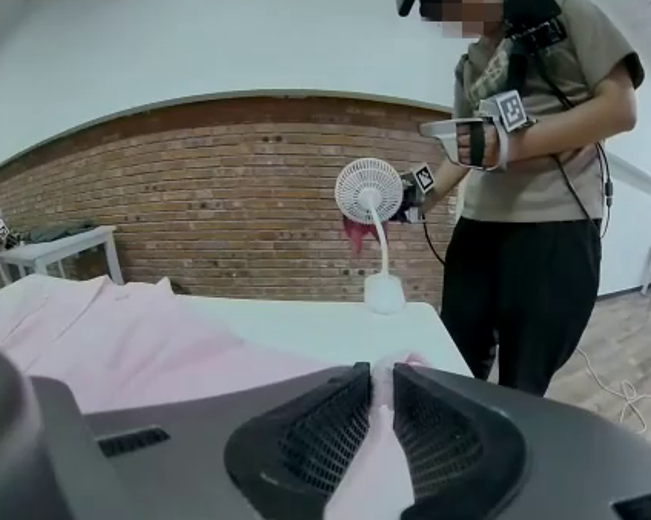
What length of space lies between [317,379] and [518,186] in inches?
20.37

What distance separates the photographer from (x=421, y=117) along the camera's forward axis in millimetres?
1113

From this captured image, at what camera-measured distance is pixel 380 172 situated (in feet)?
1.472

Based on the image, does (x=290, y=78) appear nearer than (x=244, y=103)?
Yes

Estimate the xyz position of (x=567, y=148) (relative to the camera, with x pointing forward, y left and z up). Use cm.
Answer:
(24.5, -41.7, 20.5)

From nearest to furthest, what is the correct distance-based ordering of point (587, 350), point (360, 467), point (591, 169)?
point (360, 467), point (591, 169), point (587, 350)

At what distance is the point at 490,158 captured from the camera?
31.4 cm

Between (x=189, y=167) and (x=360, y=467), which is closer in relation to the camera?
(x=360, y=467)

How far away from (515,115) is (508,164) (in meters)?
0.120

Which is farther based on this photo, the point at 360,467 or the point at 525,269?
the point at 525,269

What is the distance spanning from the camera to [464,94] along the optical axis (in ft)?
1.594

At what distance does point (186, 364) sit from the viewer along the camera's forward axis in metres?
0.267

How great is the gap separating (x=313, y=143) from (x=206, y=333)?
3.781 feet

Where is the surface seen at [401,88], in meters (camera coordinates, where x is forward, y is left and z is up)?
(0.968, -0.346, 0.884)

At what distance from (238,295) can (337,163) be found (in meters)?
1.018

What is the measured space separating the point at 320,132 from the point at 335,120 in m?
0.108

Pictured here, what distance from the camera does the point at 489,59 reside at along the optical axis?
37.1 centimetres

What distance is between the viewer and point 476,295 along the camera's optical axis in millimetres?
529

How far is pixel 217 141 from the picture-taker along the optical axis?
1.224 meters

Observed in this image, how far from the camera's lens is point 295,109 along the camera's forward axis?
1.151m

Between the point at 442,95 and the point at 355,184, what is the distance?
1.020 m

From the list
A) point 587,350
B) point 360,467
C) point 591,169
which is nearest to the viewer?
point 360,467

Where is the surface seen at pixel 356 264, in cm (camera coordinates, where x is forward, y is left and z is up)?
(141.8, -19.1, -2.9)
